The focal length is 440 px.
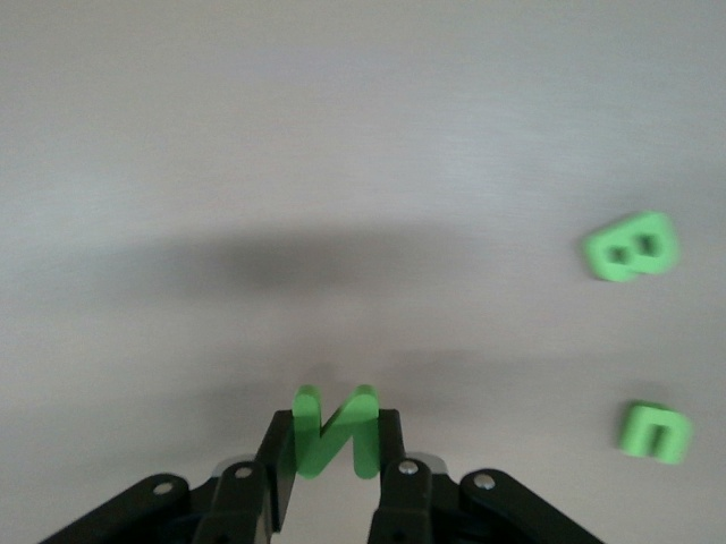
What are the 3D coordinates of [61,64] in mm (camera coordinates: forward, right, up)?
(189, -132, 91)

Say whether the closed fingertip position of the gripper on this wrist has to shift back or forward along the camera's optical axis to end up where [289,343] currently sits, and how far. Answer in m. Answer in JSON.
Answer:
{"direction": "forward", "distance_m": 0.036}

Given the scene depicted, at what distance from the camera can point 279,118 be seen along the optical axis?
0.612 ft

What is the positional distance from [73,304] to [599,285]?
0.780 feet

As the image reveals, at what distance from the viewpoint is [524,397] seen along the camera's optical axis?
0.196m

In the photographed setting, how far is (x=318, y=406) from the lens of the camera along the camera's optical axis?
5.92 inches

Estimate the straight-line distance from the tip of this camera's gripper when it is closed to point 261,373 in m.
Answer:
0.055

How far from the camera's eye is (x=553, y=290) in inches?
7.45

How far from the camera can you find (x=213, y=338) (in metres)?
0.201

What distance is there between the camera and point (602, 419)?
0.642ft

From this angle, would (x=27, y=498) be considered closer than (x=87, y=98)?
No

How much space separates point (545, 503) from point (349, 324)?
0.367ft

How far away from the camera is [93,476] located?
0.214m

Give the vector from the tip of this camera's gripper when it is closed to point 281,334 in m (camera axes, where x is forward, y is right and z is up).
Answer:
(0.035, -0.027, 0.032)

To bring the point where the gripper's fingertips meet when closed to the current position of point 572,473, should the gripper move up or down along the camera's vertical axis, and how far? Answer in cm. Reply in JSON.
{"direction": "down", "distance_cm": 3.2}

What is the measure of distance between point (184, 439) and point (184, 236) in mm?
97

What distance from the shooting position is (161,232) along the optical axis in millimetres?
196

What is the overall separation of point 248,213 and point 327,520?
0.493ft

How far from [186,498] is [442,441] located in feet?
0.407

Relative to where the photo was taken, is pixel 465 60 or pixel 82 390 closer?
pixel 465 60

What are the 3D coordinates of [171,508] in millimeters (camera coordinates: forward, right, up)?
(104, -46, -56)

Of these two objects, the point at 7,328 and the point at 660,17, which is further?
the point at 7,328

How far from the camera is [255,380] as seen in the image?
0.665 feet

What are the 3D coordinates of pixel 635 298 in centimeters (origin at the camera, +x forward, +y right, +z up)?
(18.8, 11.7, -1.1)

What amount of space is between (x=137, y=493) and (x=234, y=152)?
0.443 feet
